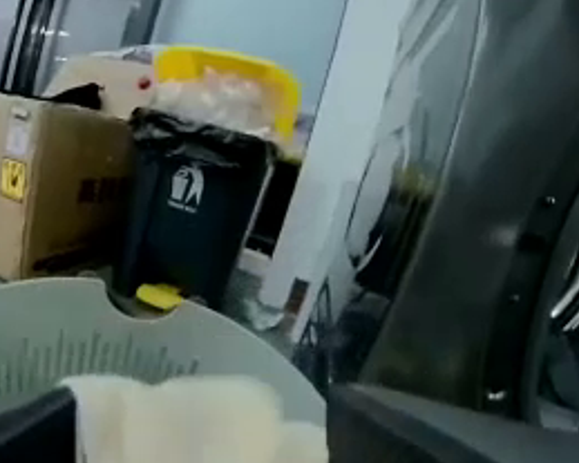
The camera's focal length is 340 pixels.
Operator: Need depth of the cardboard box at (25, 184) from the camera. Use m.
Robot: The camera is 0.591 meters from the cardboard box at (25, 184).
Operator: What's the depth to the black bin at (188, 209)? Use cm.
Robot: Roughly 80.2 centimeters.
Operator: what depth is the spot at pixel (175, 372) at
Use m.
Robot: Its depth is about 0.345 meters.
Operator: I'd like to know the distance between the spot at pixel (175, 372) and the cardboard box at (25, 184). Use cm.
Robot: Around 57.9 centimeters, point to point.
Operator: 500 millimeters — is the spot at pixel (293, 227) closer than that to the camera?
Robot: nope
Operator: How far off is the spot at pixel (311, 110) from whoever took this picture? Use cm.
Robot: 140.1 centimeters from the camera.
